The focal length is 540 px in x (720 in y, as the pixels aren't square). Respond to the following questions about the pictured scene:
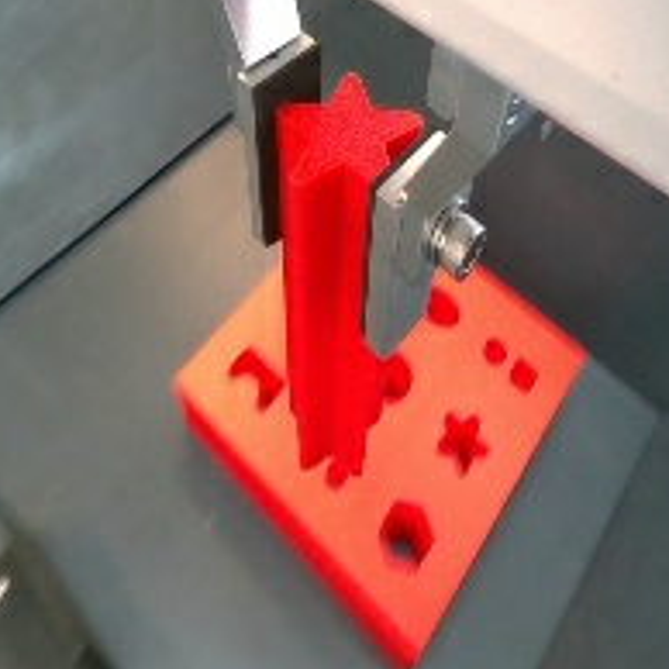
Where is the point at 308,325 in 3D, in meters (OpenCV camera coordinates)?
(-0.007, -0.002, 0.145)

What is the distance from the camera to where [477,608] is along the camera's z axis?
389 mm

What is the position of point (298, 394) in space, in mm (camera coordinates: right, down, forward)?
(-11, 14, 163)

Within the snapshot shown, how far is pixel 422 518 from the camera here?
374mm

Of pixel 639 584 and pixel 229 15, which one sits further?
pixel 639 584

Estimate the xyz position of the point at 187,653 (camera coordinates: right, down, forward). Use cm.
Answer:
(-10.3, 16.8, 36.4)

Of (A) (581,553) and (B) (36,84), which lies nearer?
(A) (581,553)

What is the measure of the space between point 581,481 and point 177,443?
0.33 metres

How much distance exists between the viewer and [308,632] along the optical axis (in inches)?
14.77

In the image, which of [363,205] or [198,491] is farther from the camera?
[198,491]

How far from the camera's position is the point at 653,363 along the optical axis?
0.46 metres

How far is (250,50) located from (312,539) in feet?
0.93

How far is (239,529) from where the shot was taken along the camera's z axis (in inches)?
16.00

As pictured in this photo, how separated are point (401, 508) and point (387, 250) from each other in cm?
28.5

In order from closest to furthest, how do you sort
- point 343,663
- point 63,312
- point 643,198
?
1. point 343,663
2. point 643,198
3. point 63,312

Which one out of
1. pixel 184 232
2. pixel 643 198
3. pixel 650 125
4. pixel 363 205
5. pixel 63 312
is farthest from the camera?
pixel 184 232

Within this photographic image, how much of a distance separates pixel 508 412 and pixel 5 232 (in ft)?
1.51

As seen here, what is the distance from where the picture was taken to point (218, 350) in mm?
419

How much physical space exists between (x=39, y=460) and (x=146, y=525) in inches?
4.06

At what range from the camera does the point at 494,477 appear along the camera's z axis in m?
0.38

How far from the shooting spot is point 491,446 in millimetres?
392

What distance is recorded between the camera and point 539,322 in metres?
0.45

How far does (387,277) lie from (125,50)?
534mm
